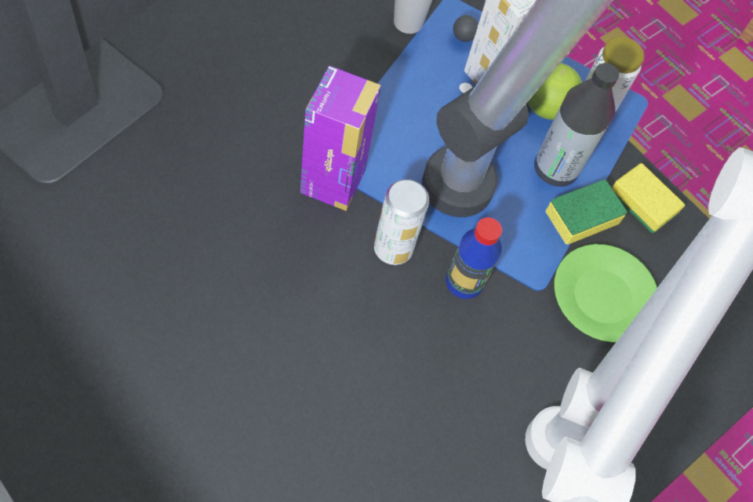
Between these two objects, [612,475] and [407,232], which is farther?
[407,232]

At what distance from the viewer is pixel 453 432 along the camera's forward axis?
105.6 centimetres

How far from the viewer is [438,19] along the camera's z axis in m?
1.35

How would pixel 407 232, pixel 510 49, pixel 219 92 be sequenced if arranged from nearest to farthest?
pixel 510 49, pixel 407 232, pixel 219 92

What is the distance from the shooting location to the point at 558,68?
1.24m

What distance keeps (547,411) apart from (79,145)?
2.289 ft

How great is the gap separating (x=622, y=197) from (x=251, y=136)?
20.69 inches

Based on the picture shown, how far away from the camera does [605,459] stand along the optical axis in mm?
709

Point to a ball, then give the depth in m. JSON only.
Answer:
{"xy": [465, 28], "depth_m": 1.306}

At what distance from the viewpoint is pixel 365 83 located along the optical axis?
1.04 m

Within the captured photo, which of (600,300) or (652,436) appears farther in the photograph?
(600,300)

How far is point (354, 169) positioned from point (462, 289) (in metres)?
0.20

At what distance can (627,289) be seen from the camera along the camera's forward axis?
1.17 metres

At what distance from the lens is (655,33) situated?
2.54 meters

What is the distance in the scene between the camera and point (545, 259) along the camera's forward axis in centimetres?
117.8

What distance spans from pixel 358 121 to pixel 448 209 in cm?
21.8

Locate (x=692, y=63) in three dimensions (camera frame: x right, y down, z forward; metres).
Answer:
(0.904, -0.537, 2.502)

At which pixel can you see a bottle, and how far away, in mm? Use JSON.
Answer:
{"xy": [577, 128], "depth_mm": 1117}

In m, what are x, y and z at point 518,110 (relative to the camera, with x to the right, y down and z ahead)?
(0.163, -0.161, 1.001)
